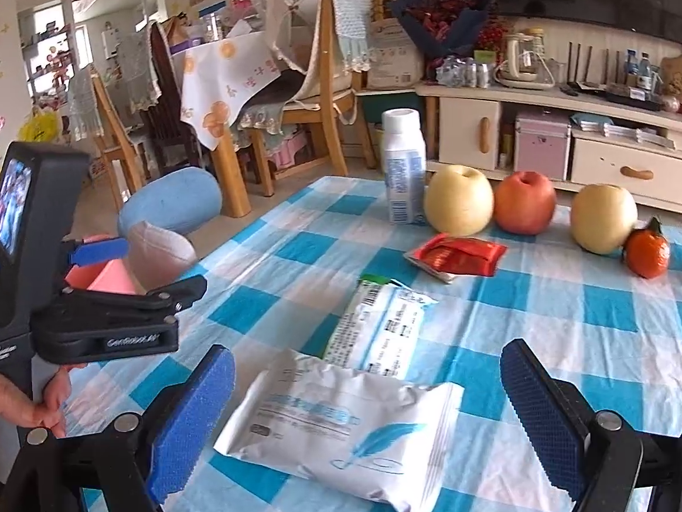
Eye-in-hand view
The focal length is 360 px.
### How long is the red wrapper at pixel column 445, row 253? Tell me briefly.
79 mm or so.

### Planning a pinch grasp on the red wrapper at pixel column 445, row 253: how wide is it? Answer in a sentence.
That'd be about 34 mm.

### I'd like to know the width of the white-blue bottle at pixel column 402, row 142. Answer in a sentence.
I'd estimate 48 mm.

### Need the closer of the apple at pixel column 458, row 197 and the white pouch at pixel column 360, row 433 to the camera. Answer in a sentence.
That would be the white pouch.

